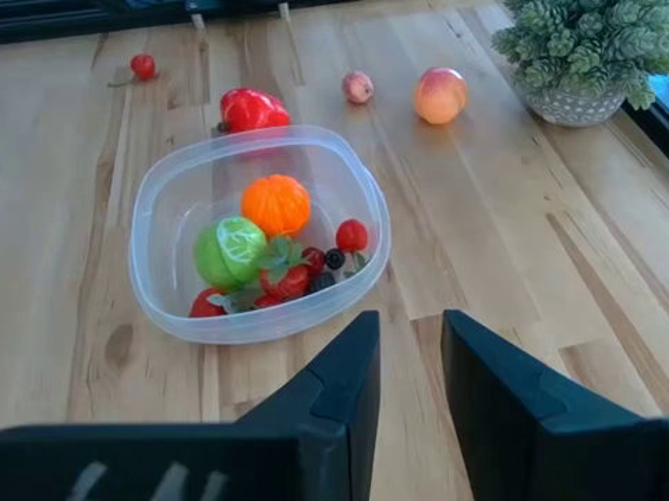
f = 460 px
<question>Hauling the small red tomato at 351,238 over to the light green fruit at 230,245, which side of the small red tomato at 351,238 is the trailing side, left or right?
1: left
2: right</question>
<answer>2</answer>
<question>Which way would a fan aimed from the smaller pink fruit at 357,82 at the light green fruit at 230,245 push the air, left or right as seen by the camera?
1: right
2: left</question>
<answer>2</answer>
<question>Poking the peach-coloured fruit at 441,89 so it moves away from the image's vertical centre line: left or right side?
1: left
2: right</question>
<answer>1</answer>
